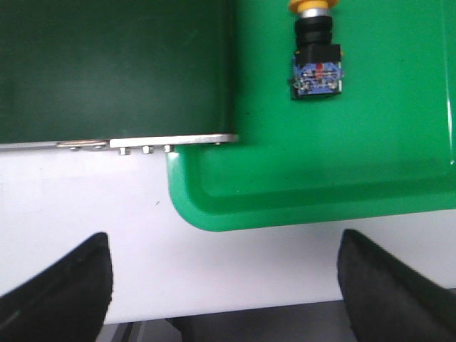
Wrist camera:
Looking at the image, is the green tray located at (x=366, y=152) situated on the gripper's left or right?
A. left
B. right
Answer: B. right
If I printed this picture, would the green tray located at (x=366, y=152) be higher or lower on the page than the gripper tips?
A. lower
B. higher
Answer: B. higher
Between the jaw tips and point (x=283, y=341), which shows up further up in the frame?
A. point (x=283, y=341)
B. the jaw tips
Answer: B. the jaw tips
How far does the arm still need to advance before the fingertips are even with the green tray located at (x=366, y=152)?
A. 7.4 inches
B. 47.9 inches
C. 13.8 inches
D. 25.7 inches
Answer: A. 7.4 inches
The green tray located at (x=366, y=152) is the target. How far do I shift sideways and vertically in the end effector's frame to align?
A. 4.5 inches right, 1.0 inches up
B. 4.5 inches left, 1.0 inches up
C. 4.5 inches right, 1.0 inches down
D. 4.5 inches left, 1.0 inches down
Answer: C. 4.5 inches right, 1.0 inches down
